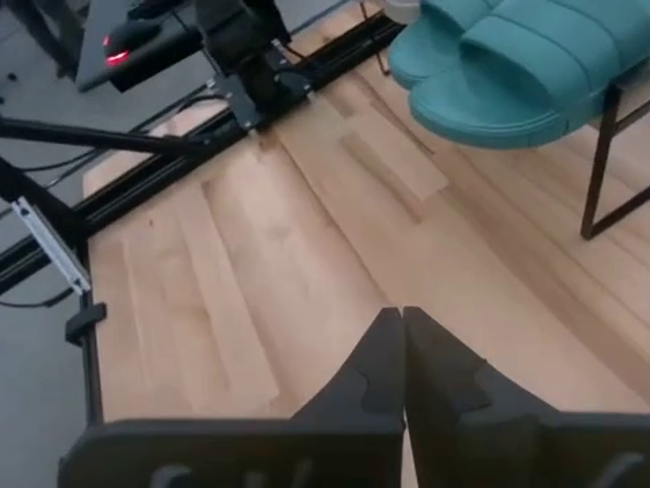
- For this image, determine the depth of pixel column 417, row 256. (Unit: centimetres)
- 45.8 centimetres
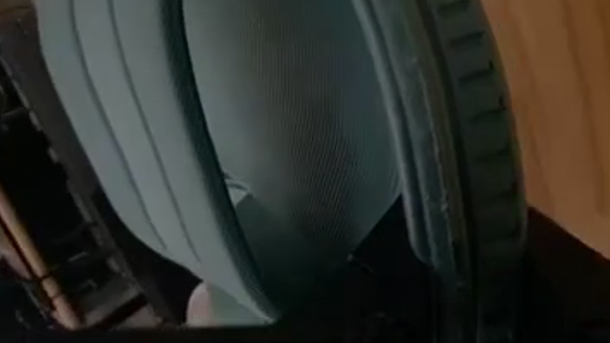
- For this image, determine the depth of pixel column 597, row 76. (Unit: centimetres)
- 27.4 centimetres
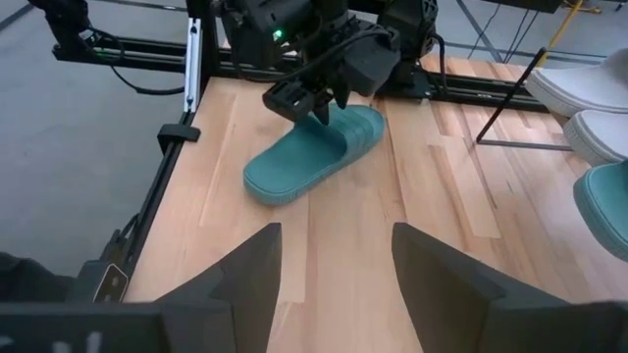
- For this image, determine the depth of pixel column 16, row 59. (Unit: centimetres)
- 196.6 centimetres
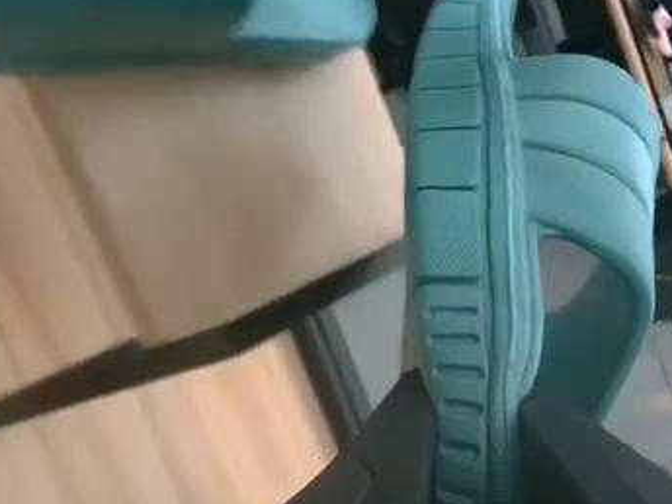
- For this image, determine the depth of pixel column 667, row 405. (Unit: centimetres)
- 400.2 centimetres
